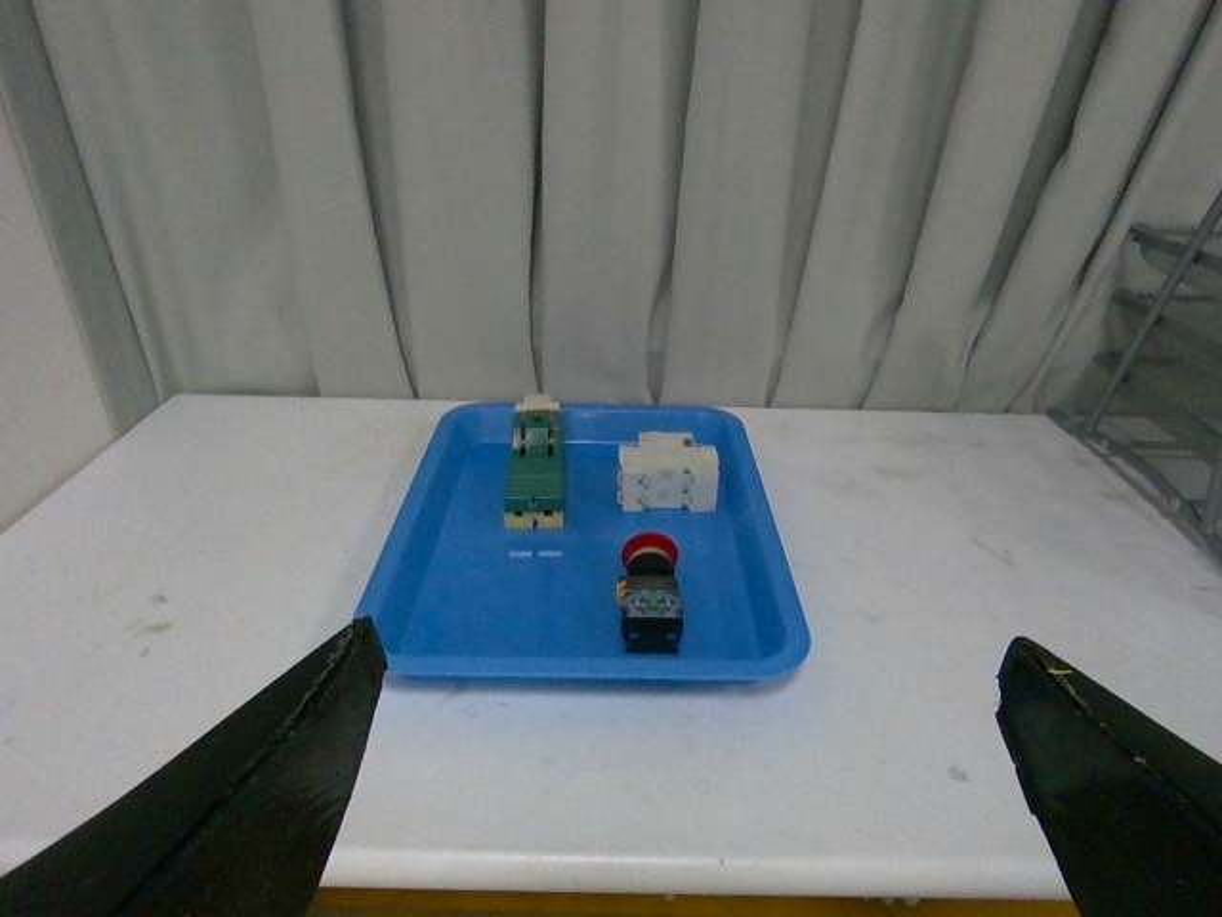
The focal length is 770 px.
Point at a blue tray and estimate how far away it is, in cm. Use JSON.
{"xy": [459, 591], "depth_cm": 51.1}
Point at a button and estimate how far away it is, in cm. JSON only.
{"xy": [650, 591], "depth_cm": 46.3}
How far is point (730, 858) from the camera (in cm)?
35.4
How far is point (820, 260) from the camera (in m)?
0.656
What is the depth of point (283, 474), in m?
0.635
